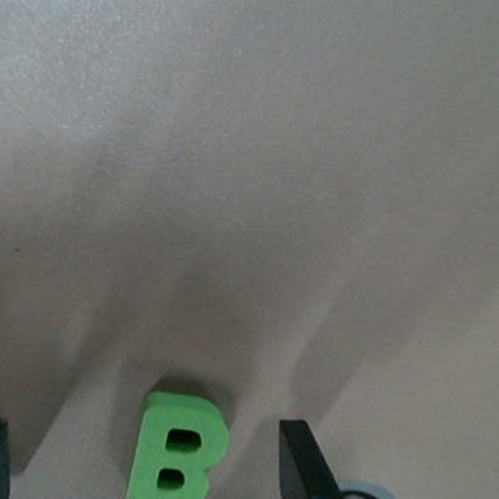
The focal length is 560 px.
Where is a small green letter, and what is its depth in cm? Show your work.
Location: (184, 431)
Edges: (136, 446), (218, 462)
Size in the image = √((218 - 136)² + (462 - 446)²) = 84 px
Physical size ≈ 2.3 cm
Depth = focal length · physical size / size in the image = 560 · 2.3 / 84 = 15.3 cm
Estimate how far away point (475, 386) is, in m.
0.17
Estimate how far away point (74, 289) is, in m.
0.15
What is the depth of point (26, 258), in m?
0.14
